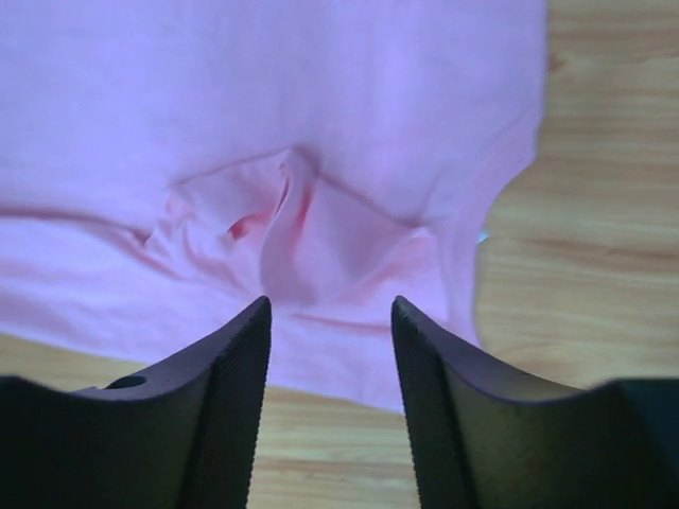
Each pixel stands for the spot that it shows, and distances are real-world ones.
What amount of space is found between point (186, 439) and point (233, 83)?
0.232 meters

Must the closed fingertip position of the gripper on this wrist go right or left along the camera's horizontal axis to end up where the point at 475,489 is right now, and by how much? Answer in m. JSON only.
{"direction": "right", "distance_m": 0.025}

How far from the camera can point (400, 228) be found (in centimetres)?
27.0

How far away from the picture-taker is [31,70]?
0.251 metres

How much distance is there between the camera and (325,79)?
247 mm

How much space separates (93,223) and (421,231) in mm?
220

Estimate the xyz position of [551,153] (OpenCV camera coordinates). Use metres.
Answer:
(0.134, -0.062, 0.253)

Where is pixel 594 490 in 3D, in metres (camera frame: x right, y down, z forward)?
(0.025, 0.023, 0.039)

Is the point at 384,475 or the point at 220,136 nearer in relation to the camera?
the point at 220,136

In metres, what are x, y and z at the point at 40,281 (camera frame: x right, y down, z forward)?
(-0.209, 0.020, 0.288)

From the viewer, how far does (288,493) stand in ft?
1.088

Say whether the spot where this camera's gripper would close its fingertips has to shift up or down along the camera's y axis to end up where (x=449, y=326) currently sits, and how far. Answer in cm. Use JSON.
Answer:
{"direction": "down", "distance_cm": 3.1}

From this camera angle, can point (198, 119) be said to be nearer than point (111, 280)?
Yes

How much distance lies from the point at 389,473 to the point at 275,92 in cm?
29.3

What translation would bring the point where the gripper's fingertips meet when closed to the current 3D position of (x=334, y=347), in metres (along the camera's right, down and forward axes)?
(0.001, 0.047, 0.145)

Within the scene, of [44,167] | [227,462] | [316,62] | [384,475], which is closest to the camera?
[227,462]

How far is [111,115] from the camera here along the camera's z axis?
0.257 meters

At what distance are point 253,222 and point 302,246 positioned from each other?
1.44 inches

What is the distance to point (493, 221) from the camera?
0.265 m

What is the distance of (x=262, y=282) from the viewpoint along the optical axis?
28.3cm

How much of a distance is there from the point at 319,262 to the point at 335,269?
0.039ft

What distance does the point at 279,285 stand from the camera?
283 millimetres

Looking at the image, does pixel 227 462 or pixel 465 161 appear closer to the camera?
pixel 227 462

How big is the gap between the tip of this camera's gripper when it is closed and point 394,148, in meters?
0.142

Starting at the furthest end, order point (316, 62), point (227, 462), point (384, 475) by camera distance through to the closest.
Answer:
point (384, 475) → point (316, 62) → point (227, 462)

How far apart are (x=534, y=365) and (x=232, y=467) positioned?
26.2 cm

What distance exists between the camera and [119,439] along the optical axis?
5.0cm
